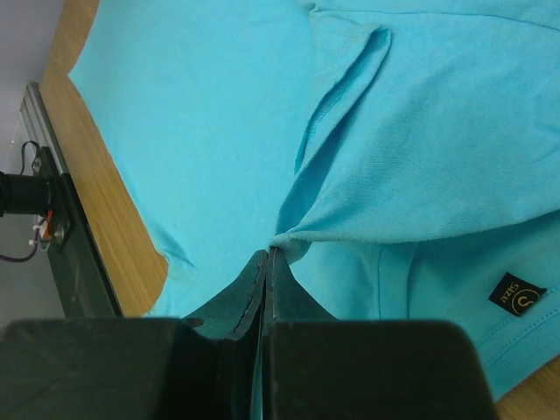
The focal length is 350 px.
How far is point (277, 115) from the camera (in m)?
0.260
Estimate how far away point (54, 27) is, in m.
0.643
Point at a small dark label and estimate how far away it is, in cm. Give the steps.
Location: (514, 295)
Edges: (507, 310), (525, 281)
Apparent size = √((525 − 507)² + (310 − 281)²) = 34 px
Actual size ≈ 1.6 cm
Depth = focal length × actual size / apparent size = 350 × 1.6 / 34 = 16.5 cm
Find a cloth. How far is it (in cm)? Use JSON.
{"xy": [374, 139], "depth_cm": 17.7}
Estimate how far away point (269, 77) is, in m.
0.267
